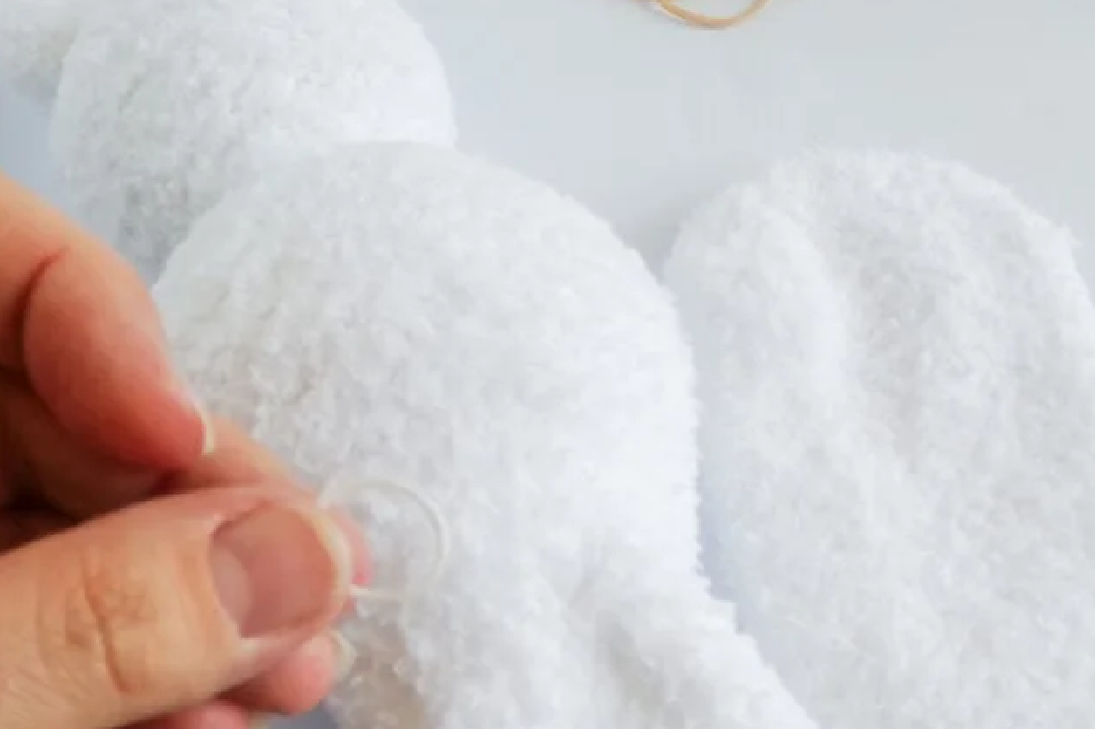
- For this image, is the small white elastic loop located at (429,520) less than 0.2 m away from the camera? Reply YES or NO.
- NO.
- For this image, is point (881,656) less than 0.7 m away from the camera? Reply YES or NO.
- YES.
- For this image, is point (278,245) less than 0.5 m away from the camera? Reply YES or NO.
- YES.
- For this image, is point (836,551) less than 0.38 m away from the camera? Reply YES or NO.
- YES.
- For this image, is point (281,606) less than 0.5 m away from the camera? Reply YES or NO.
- YES.
